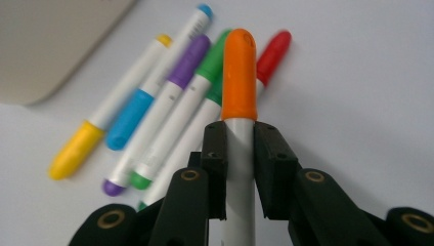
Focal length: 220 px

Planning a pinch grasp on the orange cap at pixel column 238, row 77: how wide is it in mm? 16 mm
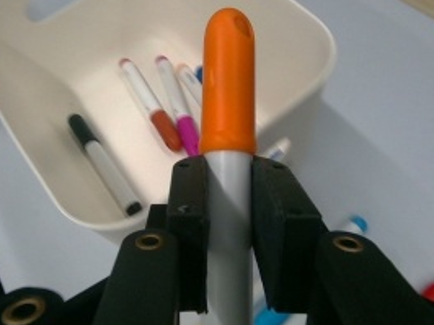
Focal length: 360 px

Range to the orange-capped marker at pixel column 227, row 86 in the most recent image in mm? 107 mm from the camera.
